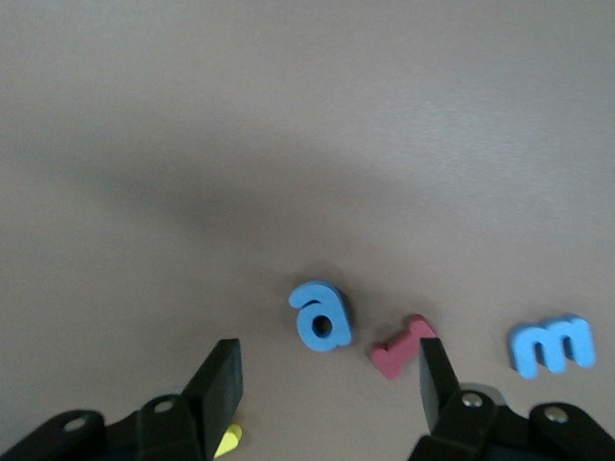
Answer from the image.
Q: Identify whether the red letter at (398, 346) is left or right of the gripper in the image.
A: right
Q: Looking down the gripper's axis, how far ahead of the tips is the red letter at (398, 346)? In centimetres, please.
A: 4.0
